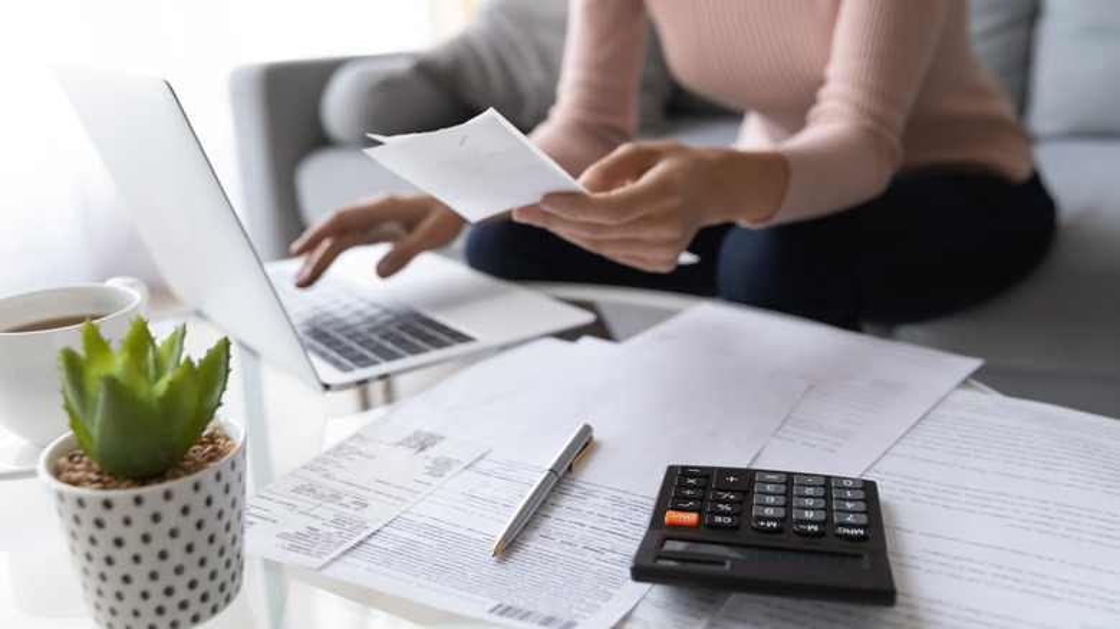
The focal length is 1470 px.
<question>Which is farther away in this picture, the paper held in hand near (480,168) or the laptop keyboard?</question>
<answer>the laptop keyboard</answer>
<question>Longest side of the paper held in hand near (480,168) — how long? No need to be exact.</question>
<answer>about 8 in</answer>
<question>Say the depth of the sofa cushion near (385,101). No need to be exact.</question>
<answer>about 81 in</answer>
